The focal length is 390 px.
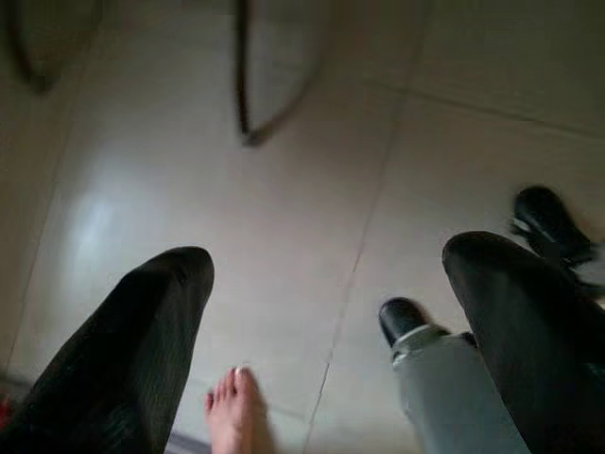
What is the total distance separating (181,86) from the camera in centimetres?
80.8

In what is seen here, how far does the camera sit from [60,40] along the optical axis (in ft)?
2.791

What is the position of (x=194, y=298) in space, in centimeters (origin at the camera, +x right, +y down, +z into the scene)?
(-2.5, 1.6, 8.7)

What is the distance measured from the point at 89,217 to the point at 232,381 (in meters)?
0.430

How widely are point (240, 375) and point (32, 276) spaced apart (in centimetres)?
46.4

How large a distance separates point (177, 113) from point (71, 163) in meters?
0.247

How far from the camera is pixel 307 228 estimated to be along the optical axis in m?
0.671

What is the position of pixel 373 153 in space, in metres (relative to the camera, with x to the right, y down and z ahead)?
(0.116, -0.124, 0.659)

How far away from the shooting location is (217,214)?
0.703 m

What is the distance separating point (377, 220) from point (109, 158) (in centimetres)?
56.5

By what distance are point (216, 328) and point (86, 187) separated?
0.402 metres

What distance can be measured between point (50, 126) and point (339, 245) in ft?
2.226

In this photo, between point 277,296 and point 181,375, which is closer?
point 181,375

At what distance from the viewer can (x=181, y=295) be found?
77 mm

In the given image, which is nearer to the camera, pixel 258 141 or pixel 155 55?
pixel 258 141

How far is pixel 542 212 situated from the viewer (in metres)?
0.605

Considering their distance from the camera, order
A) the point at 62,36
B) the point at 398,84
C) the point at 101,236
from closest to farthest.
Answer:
the point at 398,84 < the point at 101,236 < the point at 62,36

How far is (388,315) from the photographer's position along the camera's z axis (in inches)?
24.86

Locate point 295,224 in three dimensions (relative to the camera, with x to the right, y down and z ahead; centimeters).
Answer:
(-1.9, -0.3, 67.4)

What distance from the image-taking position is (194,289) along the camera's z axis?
0.282 feet

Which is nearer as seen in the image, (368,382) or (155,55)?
(368,382)

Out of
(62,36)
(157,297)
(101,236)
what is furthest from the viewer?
(62,36)

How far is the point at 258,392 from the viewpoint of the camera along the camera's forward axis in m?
0.689
